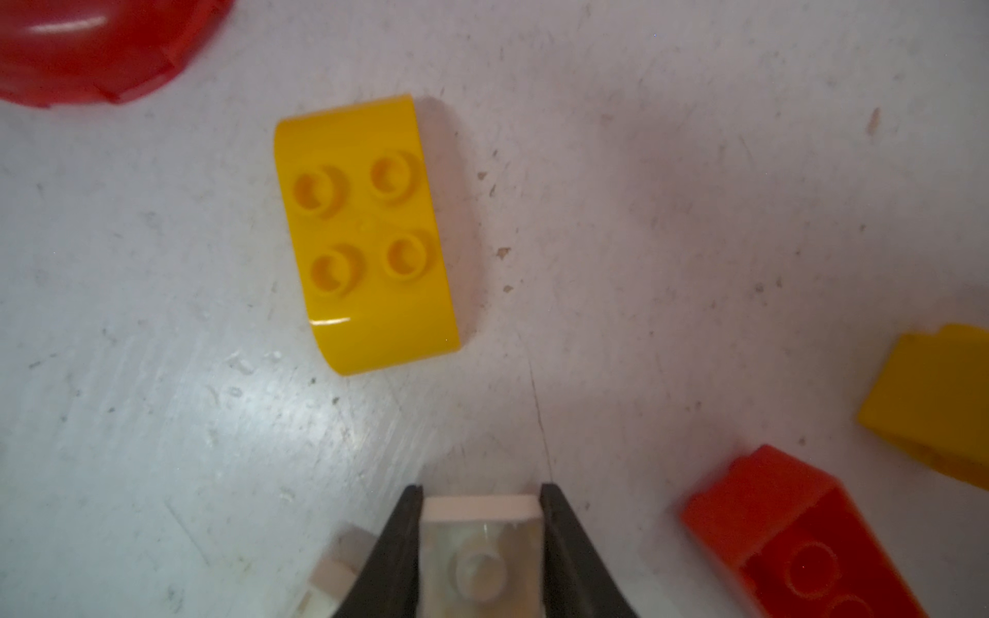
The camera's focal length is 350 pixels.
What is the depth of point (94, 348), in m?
0.093
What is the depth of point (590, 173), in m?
0.098
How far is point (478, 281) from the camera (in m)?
0.098
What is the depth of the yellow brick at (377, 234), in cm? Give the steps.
Actual size ≈ 3.1 cm
Edges: (294, 251), (435, 223)
Size in pixels = √((435 − 294)² + (251 − 223)²) = 144 px
Distance from the camera = focal length × actual size / size in pixels = 350 × 3.1 / 144 = 7.5 cm
